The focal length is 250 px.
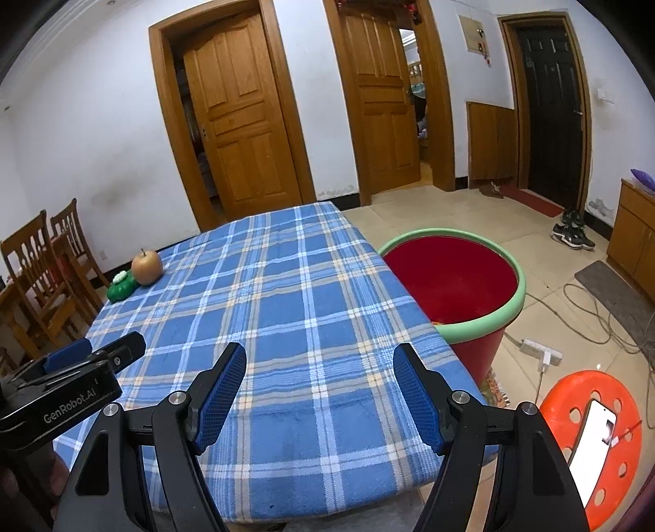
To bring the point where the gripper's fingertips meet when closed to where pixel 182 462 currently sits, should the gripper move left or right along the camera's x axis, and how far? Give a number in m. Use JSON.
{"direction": "left", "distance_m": 0.038}

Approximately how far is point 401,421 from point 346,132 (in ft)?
6.391

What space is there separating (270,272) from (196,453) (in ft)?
1.041

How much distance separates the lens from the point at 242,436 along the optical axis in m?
0.170

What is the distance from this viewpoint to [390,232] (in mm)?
1590

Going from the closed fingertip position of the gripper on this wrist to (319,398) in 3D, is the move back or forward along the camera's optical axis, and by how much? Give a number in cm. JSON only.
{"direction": "forward", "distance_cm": 6.3}

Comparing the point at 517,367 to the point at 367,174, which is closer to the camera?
the point at 517,367

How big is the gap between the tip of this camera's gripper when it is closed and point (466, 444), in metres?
0.088

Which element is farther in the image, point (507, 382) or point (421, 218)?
point (421, 218)

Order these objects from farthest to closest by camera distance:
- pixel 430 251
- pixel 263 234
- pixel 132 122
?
pixel 132 122
pixel 263 234
pixel 430 251

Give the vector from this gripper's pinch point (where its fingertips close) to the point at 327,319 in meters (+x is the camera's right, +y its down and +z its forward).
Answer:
(0.004, 0.006, 0.139)

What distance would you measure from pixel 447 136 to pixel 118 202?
2920 millimetres

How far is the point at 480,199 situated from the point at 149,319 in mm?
2396

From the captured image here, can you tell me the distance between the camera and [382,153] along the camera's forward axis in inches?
82.62

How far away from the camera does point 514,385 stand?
0.597m

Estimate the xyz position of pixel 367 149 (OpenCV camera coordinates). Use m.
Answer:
(0.401, -1.162, 2.005)

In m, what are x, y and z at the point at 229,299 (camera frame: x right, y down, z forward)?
(-0.125, 0.026, 0.327)

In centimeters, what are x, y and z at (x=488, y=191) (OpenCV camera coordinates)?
(156.0, -82.8, 188.4)

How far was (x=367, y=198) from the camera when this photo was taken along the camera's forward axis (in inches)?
79.46

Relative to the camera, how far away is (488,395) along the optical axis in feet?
1.239

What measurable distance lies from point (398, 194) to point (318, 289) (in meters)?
2.120

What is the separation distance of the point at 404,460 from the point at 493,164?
2.784 m

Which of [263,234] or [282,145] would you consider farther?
[282,145]

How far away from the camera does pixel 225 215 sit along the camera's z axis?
2336 mm

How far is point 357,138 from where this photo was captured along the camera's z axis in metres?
1.730

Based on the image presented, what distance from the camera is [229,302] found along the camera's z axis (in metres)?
0.323

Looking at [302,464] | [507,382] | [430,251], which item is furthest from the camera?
[507,382]
